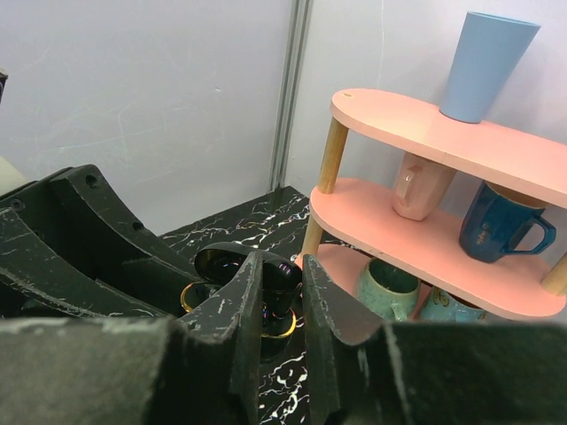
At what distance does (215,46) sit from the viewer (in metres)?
0.646

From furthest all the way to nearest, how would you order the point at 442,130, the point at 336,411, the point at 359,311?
the point at 442,130 > the point at 359,311 > the point at 336,411

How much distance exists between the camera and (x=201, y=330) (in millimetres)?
74

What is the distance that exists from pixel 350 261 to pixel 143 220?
0.445m

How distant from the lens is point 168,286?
172 millimetres

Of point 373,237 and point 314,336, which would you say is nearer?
point 314,336

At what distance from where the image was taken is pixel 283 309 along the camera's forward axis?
14.9 centimetres

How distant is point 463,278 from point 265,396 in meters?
0.325

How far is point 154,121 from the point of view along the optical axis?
64.2 centimetres

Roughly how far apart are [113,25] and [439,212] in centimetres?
60.2

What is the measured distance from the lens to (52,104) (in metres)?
0.517

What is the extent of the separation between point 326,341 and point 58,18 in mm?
596

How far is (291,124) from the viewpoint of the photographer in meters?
0.867

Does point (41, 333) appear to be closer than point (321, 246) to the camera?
Yes

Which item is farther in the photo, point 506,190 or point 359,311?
point 506,190

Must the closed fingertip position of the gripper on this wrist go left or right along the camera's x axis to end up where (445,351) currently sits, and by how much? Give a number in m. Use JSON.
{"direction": "right", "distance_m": 0.017}

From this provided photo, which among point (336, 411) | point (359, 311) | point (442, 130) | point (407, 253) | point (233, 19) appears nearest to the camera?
point (336, 411)

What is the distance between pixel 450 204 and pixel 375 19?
1.205ft

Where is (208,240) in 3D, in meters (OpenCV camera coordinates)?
(-0.168, 0.052, 0.744)

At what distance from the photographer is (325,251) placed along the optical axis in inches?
28.48

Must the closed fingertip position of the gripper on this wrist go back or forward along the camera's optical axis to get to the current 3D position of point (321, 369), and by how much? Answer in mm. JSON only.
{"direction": "back", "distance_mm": 82}

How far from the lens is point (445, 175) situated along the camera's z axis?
499 millimetres

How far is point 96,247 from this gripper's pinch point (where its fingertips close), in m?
0.095

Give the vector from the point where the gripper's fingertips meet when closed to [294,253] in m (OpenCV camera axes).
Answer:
(0.018, 0.061, 0.602)

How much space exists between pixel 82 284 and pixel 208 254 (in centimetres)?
5.3

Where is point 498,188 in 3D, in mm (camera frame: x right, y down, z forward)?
(280, -37, 456)

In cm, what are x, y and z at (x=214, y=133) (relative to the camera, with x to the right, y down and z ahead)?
(-15.6, -17.9, 74.9)
